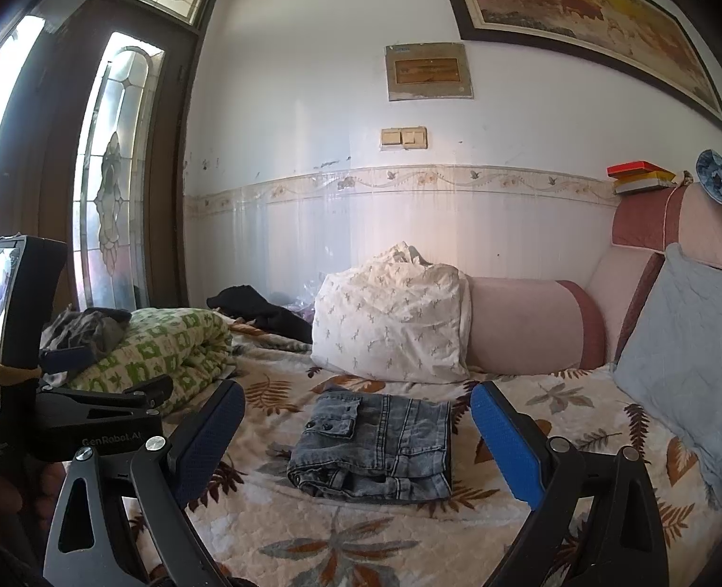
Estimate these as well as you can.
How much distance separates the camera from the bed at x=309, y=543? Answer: about 22.9 centimetres
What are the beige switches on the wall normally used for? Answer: Turning lights on and off
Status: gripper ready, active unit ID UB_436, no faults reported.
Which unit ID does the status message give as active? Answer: The active unit ID is UB_436.
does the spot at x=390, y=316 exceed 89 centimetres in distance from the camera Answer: no
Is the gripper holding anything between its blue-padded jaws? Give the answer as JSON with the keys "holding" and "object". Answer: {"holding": false, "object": null}
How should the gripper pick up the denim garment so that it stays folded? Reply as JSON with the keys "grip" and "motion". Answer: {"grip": "close the jaws on all the folded layers together", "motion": "lift slowly and keep it level"}
